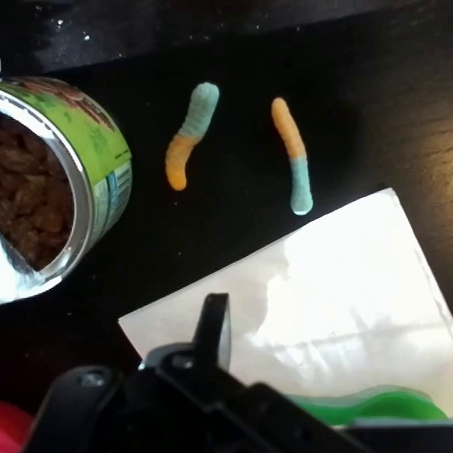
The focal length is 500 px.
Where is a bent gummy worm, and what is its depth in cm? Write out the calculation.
Location: (204, 96)
Opposite edges: (170, 184), (209, 83)
Span in pixels = √((209 − 170)² + (184 − 83)²) = 108 px
Real span ≈ 5.1 cm
Distance = focal length × real span ÷ span in pixels = 500 × 5.1 ÷ 108 = 23.6 cm
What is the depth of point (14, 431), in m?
0.276
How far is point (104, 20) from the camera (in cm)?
22.6
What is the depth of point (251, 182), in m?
0.251
